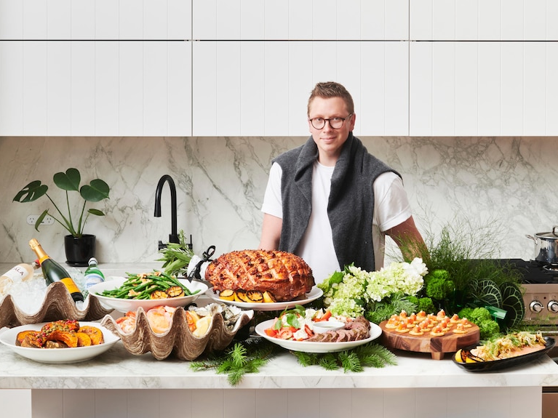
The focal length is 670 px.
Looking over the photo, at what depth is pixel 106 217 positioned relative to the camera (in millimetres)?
3560

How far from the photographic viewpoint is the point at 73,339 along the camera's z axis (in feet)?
4.89

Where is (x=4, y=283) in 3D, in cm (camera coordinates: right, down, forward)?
(-73, 20, 178)

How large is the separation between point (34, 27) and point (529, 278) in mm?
2547

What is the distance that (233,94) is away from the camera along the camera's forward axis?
316 cm

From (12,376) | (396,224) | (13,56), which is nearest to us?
(12,376)

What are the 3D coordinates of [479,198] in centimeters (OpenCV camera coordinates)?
(108, -6, 365)

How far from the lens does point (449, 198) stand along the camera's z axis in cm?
364

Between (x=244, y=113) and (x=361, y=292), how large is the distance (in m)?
1.61

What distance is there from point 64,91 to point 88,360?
1.91 m

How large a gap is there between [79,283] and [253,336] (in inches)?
24.3

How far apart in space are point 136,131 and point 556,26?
6.71 ft

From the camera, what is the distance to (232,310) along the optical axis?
1.62 metres

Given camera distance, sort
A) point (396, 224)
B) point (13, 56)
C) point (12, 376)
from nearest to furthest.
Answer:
point (12, 376) → point (396, 224) → point (13, 56)

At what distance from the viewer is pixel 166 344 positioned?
1471mm

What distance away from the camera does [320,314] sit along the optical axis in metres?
1.61

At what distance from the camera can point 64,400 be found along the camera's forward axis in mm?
1628

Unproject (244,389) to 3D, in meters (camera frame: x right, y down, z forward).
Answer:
(-0.08, 0.44, 1.63)

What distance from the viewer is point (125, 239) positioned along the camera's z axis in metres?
3.58

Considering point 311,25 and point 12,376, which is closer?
point 12,376

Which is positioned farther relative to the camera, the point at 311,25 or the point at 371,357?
the point at 311,25

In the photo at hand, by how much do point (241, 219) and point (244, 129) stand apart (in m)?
0.61
